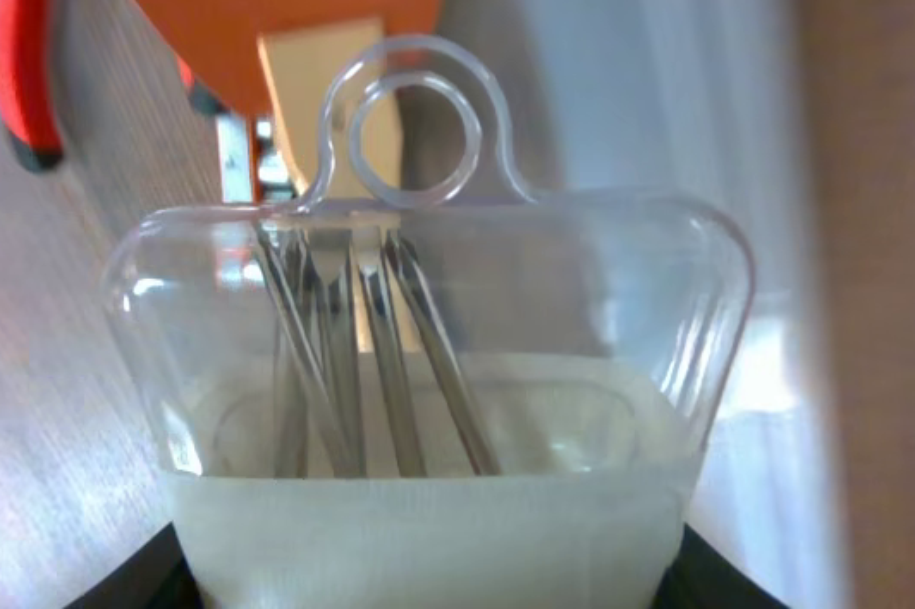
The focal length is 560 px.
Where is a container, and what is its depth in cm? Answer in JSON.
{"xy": [313, 542], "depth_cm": 6.2}
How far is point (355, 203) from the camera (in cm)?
16.1
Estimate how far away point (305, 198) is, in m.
0.158
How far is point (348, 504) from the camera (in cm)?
6.0
